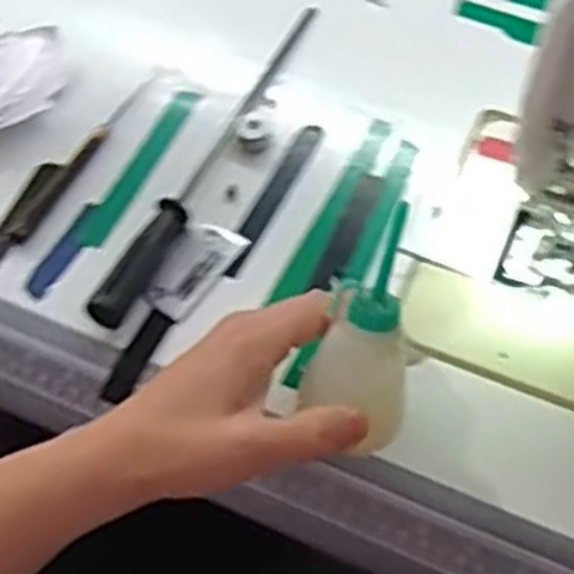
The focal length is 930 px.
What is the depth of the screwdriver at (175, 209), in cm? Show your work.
Edge pixels: (319, 10), (95, 321)
Physical span parallel to the image plane: about 23.6 cm
Apparent span = sqrt((319 - 95)^2 + (321 - 10)^2) = 383 px
Depth = focal length * physical span / apparent span = 930 * 23.6 / 383 = 57.3 cm
